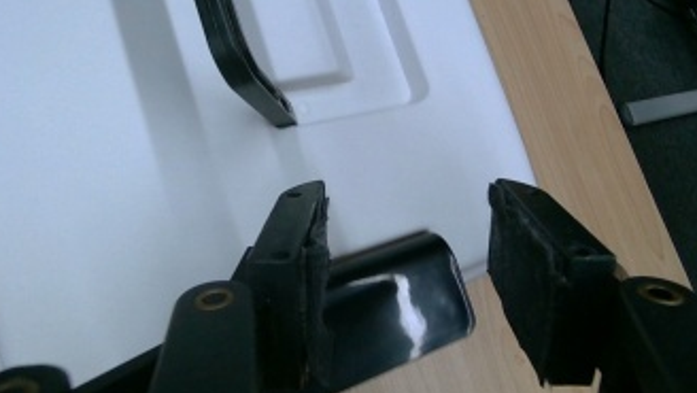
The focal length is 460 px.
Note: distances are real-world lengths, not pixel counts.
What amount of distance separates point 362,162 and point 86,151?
85 mm

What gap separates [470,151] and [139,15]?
124mm

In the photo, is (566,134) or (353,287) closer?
(353,287)

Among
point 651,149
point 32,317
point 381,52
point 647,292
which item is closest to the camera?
point 647,292

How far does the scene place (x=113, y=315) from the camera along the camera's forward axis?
0.430ft

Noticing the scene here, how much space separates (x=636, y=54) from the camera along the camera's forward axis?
1385mm

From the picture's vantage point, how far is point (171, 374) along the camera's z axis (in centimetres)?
5.6

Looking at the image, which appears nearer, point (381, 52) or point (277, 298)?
point (277, 298)

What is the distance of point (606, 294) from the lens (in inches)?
2.80

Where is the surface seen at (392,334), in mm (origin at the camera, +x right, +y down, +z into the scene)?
(13, 42, 141)

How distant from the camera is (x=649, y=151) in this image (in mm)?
1277

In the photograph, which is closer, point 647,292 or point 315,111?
point 647,292

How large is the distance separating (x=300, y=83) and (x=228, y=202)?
0.158 feet

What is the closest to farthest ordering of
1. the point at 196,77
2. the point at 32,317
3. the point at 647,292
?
the point at 647,292 → the point at 32,317 → the point at 196,77

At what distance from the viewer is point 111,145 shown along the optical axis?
5.65 inches

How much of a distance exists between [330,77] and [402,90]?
2.8 cm

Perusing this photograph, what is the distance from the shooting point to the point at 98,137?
0.143m

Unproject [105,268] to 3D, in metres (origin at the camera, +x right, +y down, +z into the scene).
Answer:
(-0.070, 0.021, 0.137)

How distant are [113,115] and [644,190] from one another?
406 millimetres

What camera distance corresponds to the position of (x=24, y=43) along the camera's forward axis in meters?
0.143

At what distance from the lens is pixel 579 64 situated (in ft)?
1.297

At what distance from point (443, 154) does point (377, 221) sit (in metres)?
0.037

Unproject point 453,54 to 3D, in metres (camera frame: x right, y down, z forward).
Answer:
(0.041, -0.056, 0.178)
